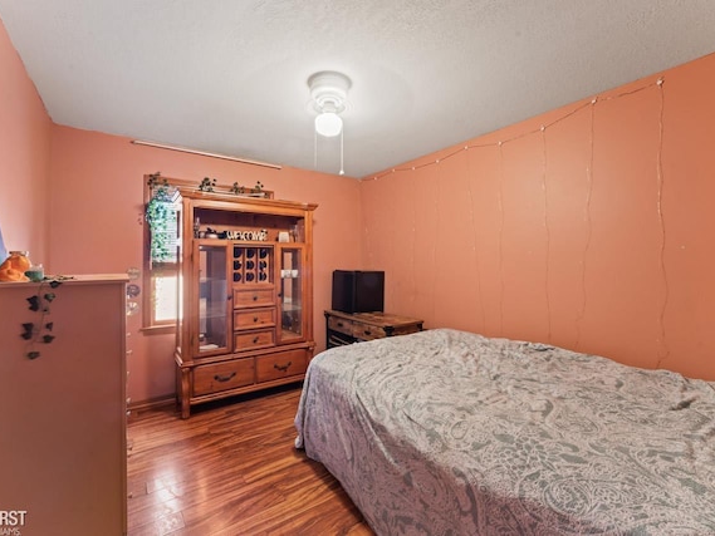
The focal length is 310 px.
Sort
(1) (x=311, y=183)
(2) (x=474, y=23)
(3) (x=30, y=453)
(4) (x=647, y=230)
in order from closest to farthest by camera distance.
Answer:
(3) (x=30, y=453) → (2) (x=474, y=23) → (4) (x=647, y=230) → (1) (x=311, y=183)

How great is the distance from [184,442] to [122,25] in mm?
2460

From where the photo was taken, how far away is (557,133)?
219 centimetres

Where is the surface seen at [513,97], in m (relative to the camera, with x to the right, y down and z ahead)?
(1.00, -1.10, 2.04)

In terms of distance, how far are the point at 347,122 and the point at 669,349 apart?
248 centimetres

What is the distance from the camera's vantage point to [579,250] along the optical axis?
2.10 meters

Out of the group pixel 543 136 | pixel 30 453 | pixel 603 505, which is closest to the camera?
pixel 603 505

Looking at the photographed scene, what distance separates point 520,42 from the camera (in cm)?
153

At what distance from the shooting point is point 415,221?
3250mm

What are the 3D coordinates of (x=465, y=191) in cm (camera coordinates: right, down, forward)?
(95, -68, 278)

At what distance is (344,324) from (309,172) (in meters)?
1.78

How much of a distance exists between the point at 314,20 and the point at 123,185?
2239 mm

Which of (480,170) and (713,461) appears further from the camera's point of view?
(480,170)

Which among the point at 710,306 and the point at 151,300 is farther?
the point at 151,300

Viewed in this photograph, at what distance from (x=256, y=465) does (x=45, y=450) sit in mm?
1172

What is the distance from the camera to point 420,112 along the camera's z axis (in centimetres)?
224

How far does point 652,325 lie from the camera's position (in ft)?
5.95

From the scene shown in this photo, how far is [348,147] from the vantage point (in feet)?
9.58

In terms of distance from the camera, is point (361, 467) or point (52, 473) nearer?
point (52, 473)

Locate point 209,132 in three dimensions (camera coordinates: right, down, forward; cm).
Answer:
(-121, -111, 255)

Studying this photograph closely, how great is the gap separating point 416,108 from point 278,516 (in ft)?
8.39

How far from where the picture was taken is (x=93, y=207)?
2.55 metres

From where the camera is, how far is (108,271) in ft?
8.61
